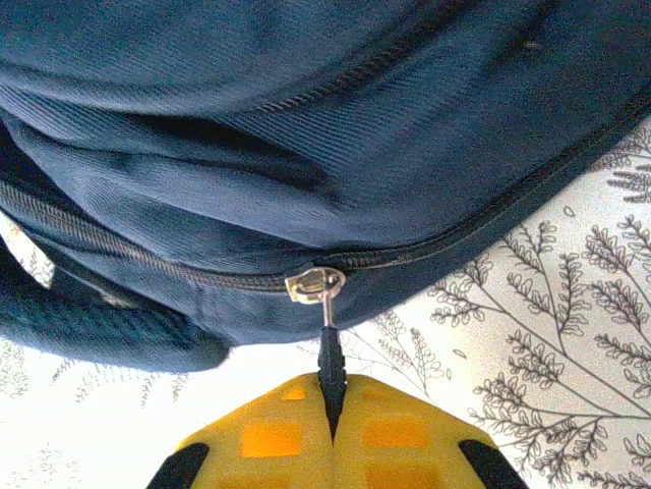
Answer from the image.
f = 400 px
> For this image, is pixel (247, 374) less than 90 mm away from the camera? (Y/N)
N.
> Range to the silver slider at (314, 284)?
Roughly 102 mm.
> For pixel (145, 195) and pixel (59, 308), whose distance to the camera is larger?
Pixel (59, 308).
> i need the depth for pixel (56, 397)
Roughly 207 mm.
> how far past pixel (346, 161) is pixel (600, 397), depth-wise
Roughly 32 mm.
